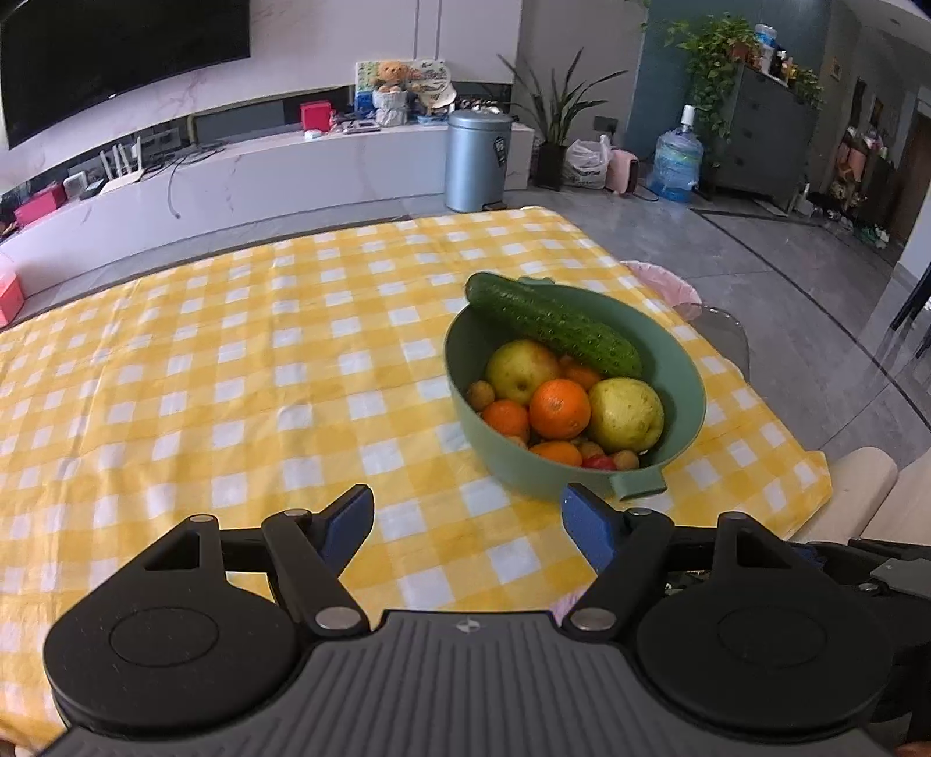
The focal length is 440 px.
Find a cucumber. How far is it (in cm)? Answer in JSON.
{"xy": [518, 306], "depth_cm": 30.6}
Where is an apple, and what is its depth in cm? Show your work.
Pixel: (518, 366)
Edge pixels: (495, 393), (545, 347)
Size in the image = sqrt((545 - 495)^2 + (393 - 347)^2) = 68 px
True size: about 5.1 cm
Depth = focal length * true size / size in the image = 440 * 5.1 / 68 = 33.0 cm
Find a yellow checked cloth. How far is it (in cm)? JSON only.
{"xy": [247, 385], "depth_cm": 35.8}
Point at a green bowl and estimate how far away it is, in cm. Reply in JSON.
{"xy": [473, 338], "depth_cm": 32.9}
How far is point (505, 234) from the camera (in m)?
0.595
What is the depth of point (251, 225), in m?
1.489
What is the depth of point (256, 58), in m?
1.209
